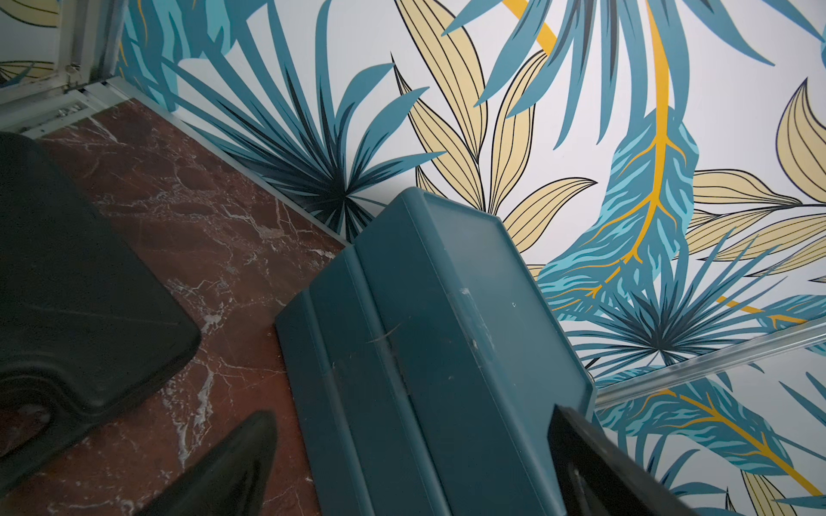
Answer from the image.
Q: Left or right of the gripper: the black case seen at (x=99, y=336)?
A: left
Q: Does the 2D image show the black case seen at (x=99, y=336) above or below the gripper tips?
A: above
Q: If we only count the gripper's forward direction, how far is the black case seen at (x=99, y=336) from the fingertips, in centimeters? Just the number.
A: 7.4
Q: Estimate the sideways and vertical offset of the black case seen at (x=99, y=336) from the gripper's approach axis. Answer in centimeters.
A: left: 19.1, down: 3.2
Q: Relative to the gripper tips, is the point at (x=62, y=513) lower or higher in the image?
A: lower
